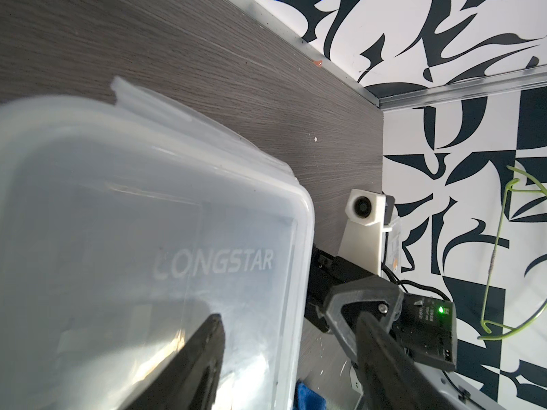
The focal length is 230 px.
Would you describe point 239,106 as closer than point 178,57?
No

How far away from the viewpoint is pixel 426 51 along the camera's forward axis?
1.352 feet

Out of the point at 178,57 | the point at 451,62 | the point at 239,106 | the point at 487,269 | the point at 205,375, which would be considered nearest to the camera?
the point at 205,375

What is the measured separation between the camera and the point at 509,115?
514mm

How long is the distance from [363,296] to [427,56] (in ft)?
1.620

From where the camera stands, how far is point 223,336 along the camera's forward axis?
0.328ft

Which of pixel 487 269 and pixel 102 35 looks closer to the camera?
pixel 102 35

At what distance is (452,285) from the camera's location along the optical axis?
627 millimetres

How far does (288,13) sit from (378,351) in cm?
36.9

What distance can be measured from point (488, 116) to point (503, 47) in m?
0.185

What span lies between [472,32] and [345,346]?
0.503 meters

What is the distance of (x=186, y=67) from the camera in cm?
18.6

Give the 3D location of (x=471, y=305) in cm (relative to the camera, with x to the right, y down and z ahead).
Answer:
(53.9, 25.5, 60.5)

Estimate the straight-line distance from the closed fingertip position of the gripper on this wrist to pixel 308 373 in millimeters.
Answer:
346

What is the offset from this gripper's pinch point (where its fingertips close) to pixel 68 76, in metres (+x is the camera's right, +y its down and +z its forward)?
(-0.121, -0.116, 0.037)

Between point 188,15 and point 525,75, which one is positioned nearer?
point 188,15

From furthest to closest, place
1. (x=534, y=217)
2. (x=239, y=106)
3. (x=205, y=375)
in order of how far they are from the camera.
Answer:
(x=534, y=217)
(x=239, y=106)
(x=205, y=375)

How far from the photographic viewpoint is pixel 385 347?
7.3 centimetres

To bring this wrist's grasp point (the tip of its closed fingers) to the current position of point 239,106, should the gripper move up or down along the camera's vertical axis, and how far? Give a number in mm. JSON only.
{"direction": "up", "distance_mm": 141}

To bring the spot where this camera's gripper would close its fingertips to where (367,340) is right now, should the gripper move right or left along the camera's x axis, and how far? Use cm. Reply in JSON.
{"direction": "right", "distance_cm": 2.9}

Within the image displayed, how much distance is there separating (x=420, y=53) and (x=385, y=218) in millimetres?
388

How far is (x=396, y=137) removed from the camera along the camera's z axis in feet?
2.187

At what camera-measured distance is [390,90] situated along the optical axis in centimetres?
59.6

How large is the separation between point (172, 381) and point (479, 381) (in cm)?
90.9

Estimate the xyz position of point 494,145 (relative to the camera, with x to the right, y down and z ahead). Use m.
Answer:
(0.548, -0.140, 0.538)

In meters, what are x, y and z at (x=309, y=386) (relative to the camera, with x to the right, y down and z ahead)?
(0.060, 0.275, 0.379)

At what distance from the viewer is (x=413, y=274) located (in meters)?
0.685
